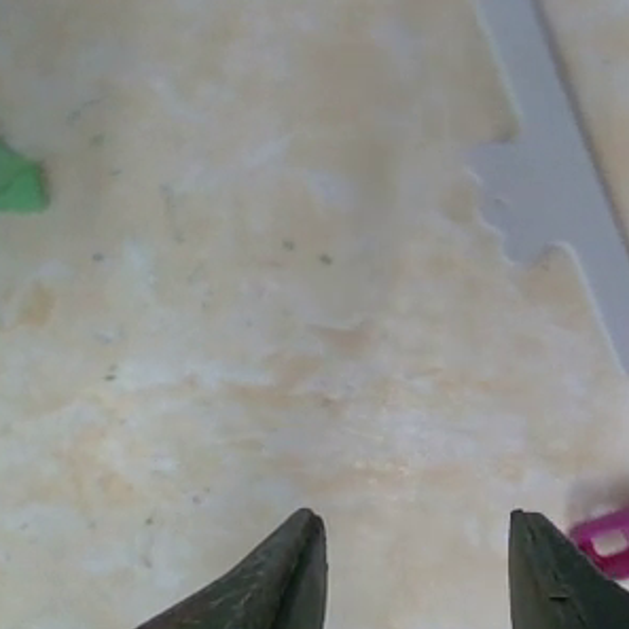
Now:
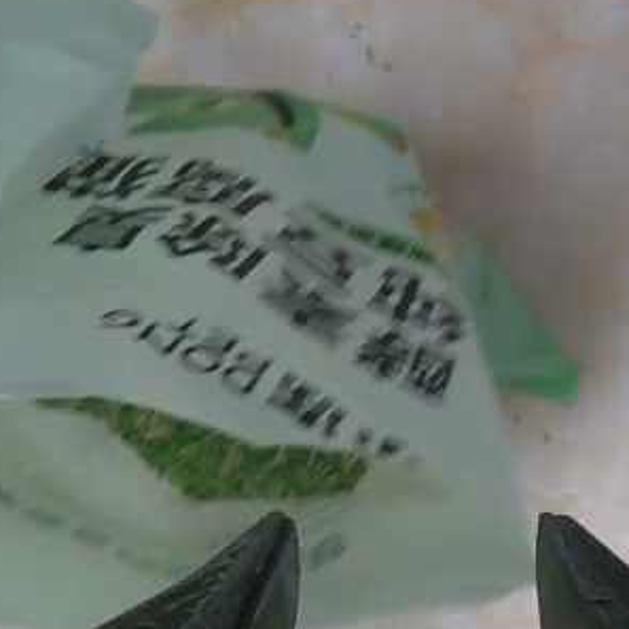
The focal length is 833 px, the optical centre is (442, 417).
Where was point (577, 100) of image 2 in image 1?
out of view
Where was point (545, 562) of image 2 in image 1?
on the gripper
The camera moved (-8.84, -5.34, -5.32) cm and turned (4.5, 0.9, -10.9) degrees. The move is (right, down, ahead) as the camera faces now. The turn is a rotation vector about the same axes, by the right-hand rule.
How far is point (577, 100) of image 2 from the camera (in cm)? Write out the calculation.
In image 1: out of view, so can't triangulate
Estimated depth ≈ 36.6 cm
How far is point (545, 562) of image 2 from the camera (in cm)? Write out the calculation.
In image 1: it moves with the camera, so can't triangulate
Estimated depth ≈ 13.5 cm
